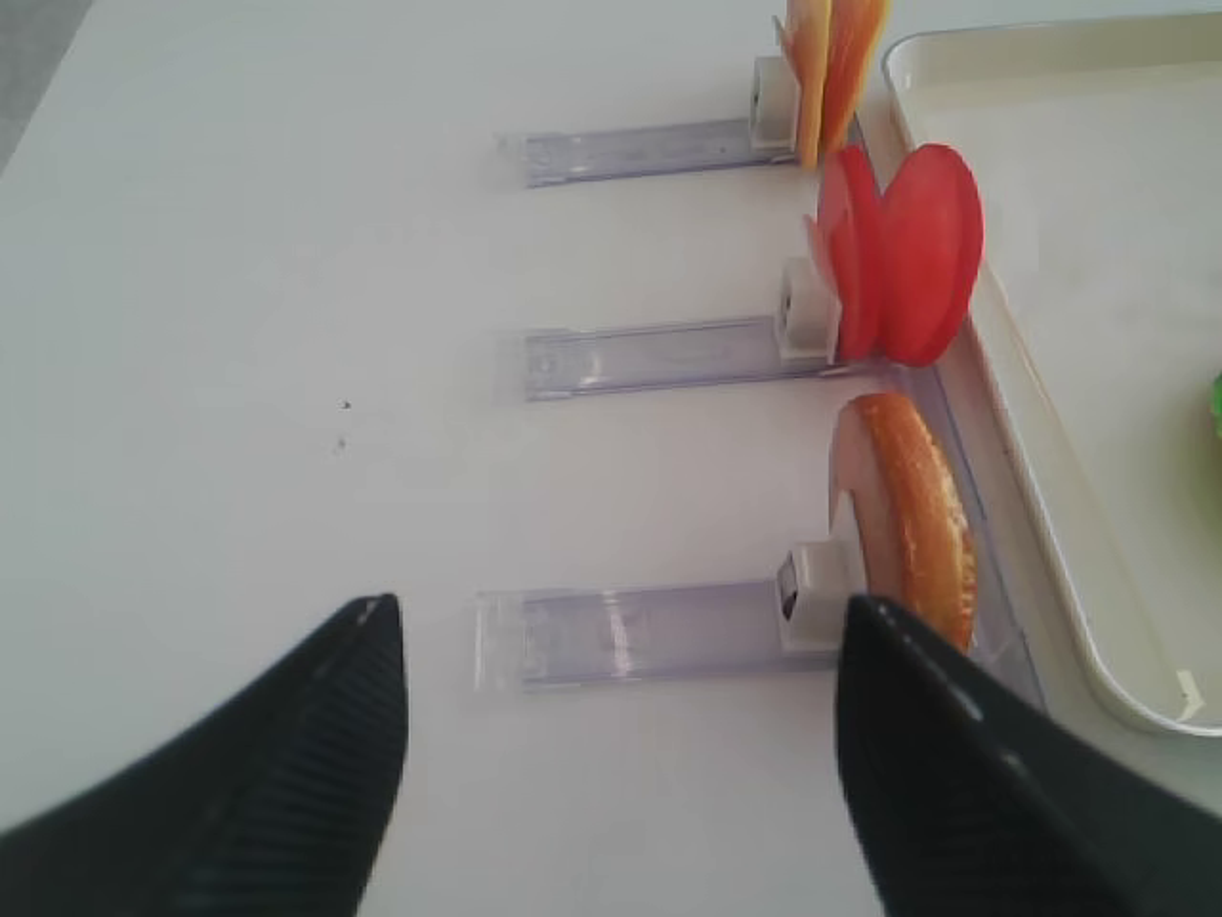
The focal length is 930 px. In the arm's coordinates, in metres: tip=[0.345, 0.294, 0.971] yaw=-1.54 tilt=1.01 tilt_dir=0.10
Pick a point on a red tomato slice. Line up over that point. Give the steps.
Red tomato slice: at (846, 237)
Spot straight below the gripper: (689, 901)
Gap right in the picture ≈ 0.071 m
Gap up in the picture ≈ 0.203 m
Picture right, in the arm's axes = (cos(yaw), sin(yaw)) = (cos(-1.54), sin(-1.54)) = (0.031, -1.000)
Picture up, in the arm's axes = (-sin(yaw), cos(yaw)) = (1.000, 0.031)
Move = gap right × picture right + gap up × picture up = 0.071 × (0.031, -1.000) + 0.203 × (1.000, 0.031) = (0.205, -0.065) m
Goal = tip + move = (0.345, 0.294) + (0.205, -0.065) = (0.550, 0.229) m
Distance to move = √(0.205² + (-0.065)²) = 0.215 m
Already lined up (within 0.02 m)? 0.215 ≥ 0.02, so no
